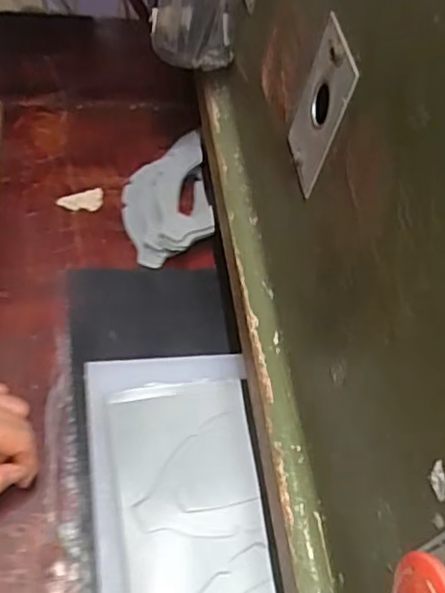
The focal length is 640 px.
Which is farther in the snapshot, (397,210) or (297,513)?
(297,513)

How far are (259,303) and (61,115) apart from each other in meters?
0.367

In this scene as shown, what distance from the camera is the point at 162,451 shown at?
1.487ft

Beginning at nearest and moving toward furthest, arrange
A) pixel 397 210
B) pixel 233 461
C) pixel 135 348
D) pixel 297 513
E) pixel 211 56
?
1. pixel 397 210
2. pixel 297 513
3. pixel 233 461
4. pixel 135 348
5. pixel 211 56

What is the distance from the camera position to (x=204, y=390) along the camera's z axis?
1.602 feet

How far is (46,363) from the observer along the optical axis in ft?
1.680

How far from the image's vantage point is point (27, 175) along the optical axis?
642 mm

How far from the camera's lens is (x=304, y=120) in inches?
16.19

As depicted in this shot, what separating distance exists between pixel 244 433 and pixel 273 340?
0.075 meters

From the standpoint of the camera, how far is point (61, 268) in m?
0.569

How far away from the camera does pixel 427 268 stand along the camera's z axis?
27.3 cm

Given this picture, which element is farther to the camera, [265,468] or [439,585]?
[265,468]

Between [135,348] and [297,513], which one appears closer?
[297,513]

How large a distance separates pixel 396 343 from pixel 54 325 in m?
0.321

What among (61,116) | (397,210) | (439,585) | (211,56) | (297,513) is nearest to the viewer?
(439,585)

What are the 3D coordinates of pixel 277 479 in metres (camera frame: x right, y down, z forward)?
(0.034, 0.115, 0.398)

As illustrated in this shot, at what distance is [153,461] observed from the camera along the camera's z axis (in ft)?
1.469

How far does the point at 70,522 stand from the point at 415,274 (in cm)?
29.6

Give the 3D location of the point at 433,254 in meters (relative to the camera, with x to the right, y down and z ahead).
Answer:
(0.086, -0.017, 0.269)

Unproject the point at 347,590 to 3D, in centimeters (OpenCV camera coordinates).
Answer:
(6.7, 15.9, 34.1)

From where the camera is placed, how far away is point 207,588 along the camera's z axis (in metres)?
0.403

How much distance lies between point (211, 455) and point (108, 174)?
1.087ft

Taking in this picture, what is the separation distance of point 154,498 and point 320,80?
0.951 feet
